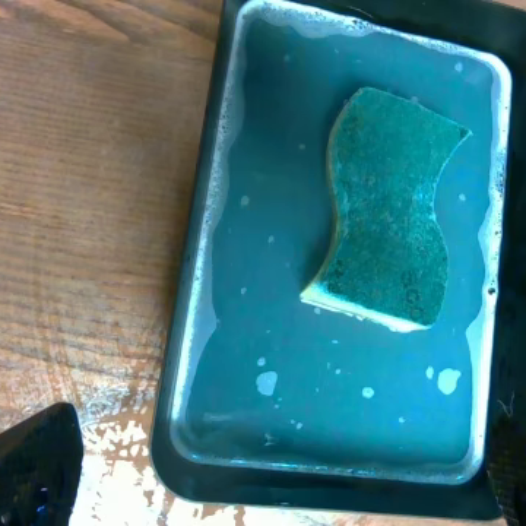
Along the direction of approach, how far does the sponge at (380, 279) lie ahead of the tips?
Around 14.2 cm

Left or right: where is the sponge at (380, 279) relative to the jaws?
Right

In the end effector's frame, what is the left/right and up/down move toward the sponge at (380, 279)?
4.8 cm right, then 4.1 cm down

